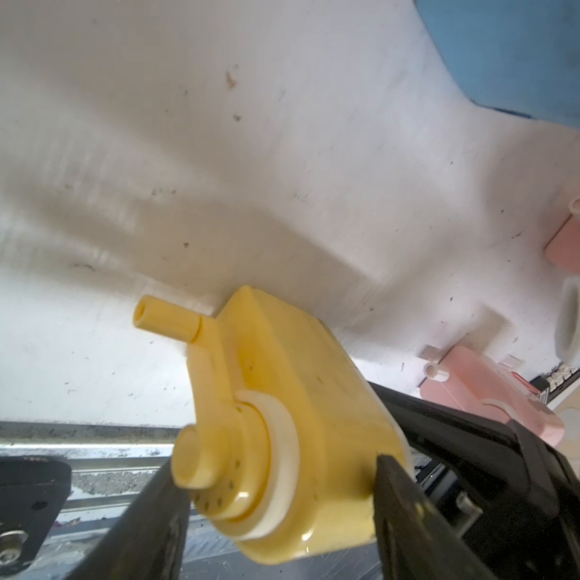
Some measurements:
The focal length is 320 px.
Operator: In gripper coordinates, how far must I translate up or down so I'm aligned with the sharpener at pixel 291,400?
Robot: 0.8 inches up
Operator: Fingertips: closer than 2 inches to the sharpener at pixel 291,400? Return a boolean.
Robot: true
